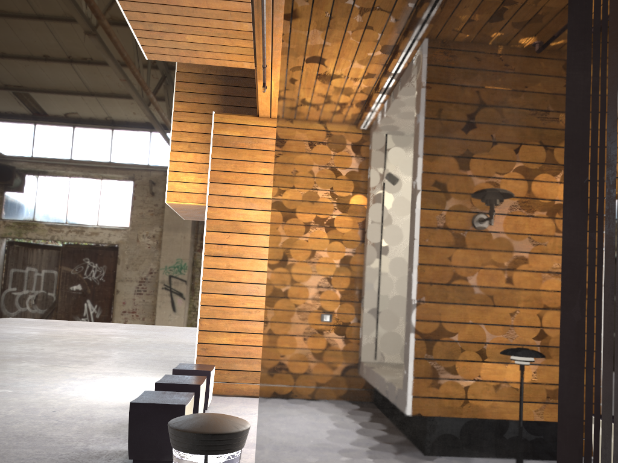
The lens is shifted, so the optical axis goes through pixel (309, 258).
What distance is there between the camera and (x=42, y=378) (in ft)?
20.0

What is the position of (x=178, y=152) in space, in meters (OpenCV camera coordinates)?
(-1.70, -1.39, 7.00)

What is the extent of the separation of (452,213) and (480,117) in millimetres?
266

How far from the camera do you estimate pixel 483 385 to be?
4.44ft

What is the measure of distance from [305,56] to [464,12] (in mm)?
442

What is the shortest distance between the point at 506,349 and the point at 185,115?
21.1 feet

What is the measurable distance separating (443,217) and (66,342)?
32.8ft

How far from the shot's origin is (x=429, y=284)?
1.36 meters

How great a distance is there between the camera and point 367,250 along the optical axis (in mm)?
1353

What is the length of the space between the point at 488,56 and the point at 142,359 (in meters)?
7.76

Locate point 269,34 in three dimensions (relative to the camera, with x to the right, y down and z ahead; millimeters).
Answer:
(-298, -1687, 4030)

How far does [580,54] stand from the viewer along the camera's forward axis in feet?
4.71

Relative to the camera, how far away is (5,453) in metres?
3.42

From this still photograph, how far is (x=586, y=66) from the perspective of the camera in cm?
143

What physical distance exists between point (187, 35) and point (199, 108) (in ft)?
9.80

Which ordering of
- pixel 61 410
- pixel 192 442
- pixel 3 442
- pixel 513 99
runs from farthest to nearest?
1. pixel 61 410
2. pixel 3 442
3. pixel 192 442
4. pixel 513 99

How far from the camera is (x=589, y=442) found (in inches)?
53.7

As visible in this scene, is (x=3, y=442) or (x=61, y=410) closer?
(x=3, y=442)

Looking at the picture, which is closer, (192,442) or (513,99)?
(513,99)

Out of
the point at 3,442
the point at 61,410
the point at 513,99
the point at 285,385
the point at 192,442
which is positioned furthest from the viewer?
the point at 61,410

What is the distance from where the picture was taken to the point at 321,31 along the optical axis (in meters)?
1.38

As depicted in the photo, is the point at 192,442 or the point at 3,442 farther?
the point at 3,442

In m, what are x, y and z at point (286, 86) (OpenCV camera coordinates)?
(-0.06, -0.44, 1.37)
